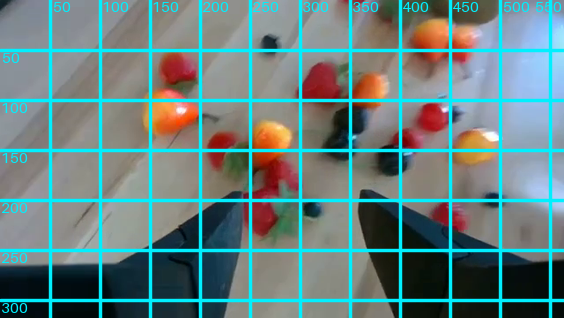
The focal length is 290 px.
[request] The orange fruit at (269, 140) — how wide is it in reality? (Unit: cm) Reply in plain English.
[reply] Somewhere near 2.6 centimetres.
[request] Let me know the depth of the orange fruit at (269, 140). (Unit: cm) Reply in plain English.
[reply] Roughly 19.3 centimetres.
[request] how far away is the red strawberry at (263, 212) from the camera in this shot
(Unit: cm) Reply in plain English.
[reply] Looks like 17.6 centimetres.
